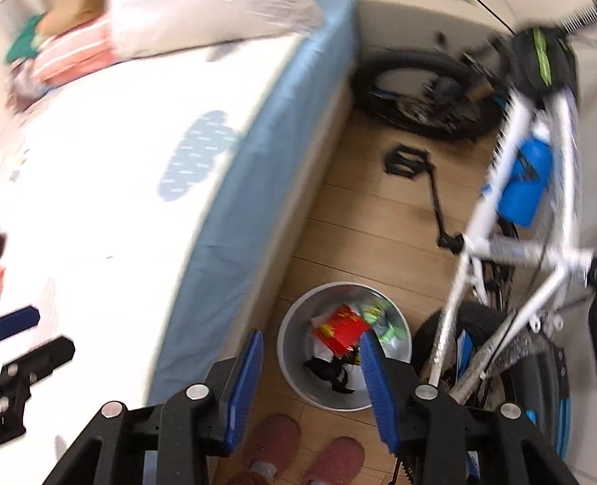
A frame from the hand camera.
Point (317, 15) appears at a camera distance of 0.458 meters.
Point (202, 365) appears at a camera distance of 0.390 meters.
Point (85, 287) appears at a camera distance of 0.343 meters.
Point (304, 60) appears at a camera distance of 0.454 meters.
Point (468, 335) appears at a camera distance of 0.451 meters.
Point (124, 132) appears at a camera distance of 0.447 meters.
